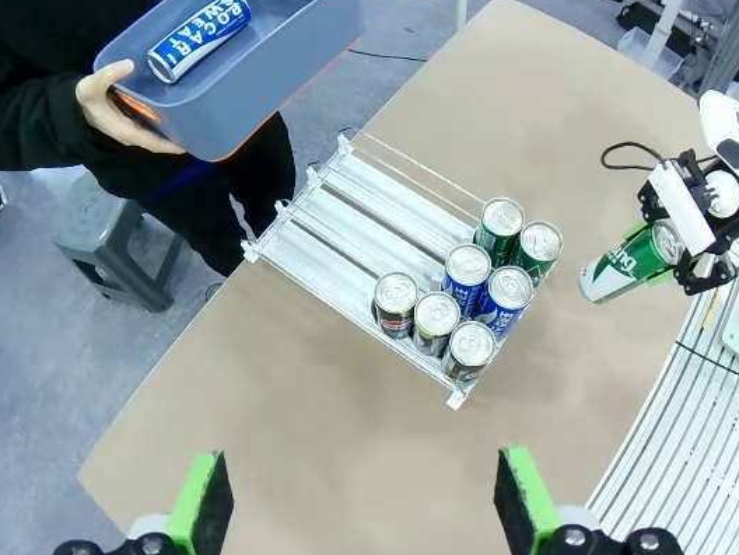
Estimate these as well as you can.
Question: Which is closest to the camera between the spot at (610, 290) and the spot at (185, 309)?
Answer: the spot at (610, 290)

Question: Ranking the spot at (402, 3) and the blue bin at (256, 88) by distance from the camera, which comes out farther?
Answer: the spot at (402, 3)

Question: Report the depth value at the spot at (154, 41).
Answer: 51.8cm

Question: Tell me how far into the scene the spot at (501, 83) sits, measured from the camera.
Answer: 83.0cm

